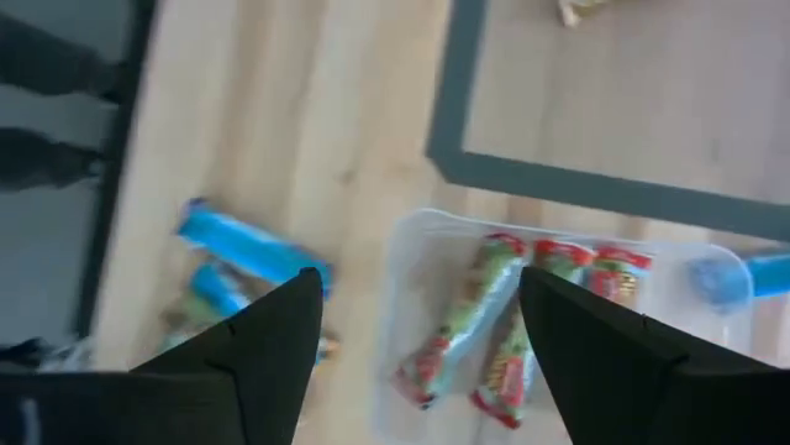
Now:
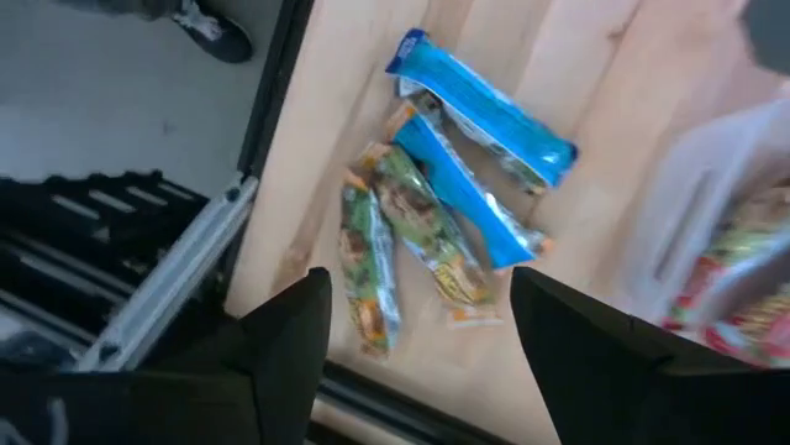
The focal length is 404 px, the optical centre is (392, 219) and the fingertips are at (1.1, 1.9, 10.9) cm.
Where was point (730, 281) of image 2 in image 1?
[463, 350]
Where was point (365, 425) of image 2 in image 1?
out of view
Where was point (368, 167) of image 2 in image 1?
[175, 311]
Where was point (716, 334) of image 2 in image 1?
[478, 396]
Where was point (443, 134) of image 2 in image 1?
[225, 274]
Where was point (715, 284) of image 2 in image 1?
[452, 355]
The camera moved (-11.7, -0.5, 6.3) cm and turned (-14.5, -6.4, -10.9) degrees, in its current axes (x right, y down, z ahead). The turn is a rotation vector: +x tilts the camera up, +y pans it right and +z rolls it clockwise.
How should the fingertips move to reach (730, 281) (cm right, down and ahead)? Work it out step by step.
In image 1: (463, 350)
Lens distortion: small
Without the rotation = (463, 350) rotated by (14.5, 6.4, 10.9) degrees = (490, 260)
Disparity in x = 490 - 730 = -240 px
Pixels from centre = 490 - 392 = 98 px
Depth = (focal length * move right - pixels from centre * move ahead) / disparity = (404 * (-11.7) - 98 * 6.3) / (-240) = (-4726.8 - 617.4) / (-240) = -5344.2 / (-240) = 22.3 cm
Right of the camera: about 18.9 cm
Down from the camera: about 3.5 cm
Offset = (right, down, depth) - fingertips = (18.9, 3.5, 22.3) - (1.1, 1.9, 10.9) = (17.8, 1.6, 11.4) cm
Between the fingers? no
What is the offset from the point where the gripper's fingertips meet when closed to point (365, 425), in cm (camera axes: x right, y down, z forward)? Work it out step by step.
In image 1: out of view, so can't triangulate
Depth: about 29.2 cm
Right of the camera = (x - centre x) * depth / focal length = (365 - 392) * 29.2 / 404 = -2.0 cm
Down from the camera = (y - centre y) * depth / focal length = (425 - 219) * 29.2 / 404 = 14.9 cm
Offset = (right, down, depth) - fingertips = (-2.0, 14.9, 29.2) - (1.1, 1.9, 10.9) = (-3.1, 13.0, 18.3) cm
Between the fingers? no
